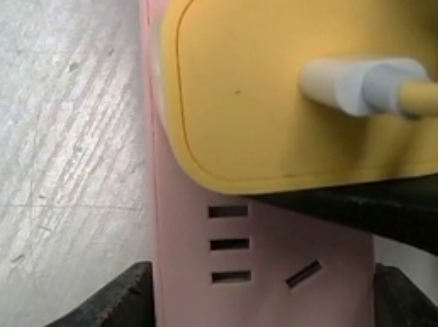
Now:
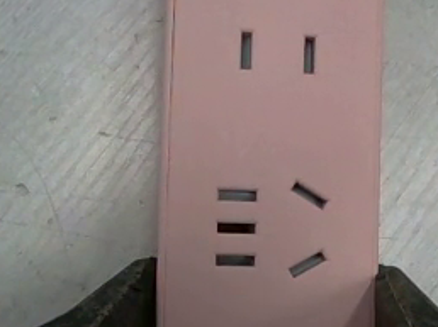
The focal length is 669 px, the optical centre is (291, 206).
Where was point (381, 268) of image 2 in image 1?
on the gripper
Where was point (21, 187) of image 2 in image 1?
out of view
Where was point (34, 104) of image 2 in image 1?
out of view
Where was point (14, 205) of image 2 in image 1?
out of view
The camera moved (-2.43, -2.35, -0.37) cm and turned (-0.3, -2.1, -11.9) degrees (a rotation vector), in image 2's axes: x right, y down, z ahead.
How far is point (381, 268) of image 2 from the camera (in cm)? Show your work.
In image 1: it moves with the camera, so can't triangulate
Estimated depth ≈ 14.1 cm
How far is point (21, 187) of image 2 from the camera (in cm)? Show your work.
In image 1: out of view, so can't triangulate
Estimated depth ≈ 14.7 cm
